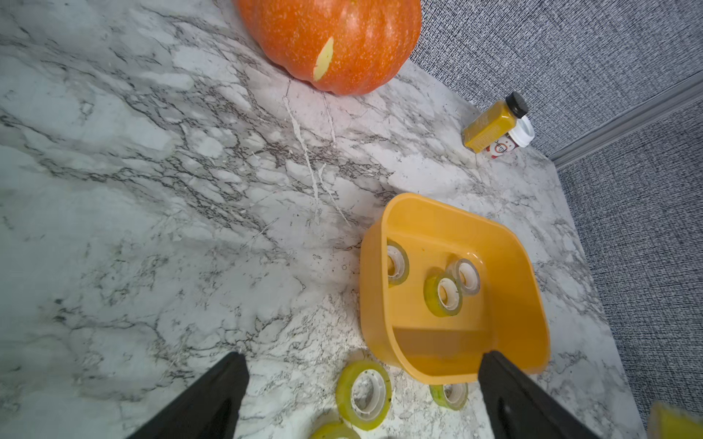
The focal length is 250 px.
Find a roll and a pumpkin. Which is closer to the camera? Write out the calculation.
Roll: pixel (364, 412), depth: about 20.3 cm
Pumpkin: pixel (342, 44), depth: about 24.0 cm
Depths: 20.3 < 24.0
Answer: roll
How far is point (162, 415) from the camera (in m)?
0.064
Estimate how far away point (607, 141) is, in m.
0.621
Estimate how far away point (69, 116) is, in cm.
18.1
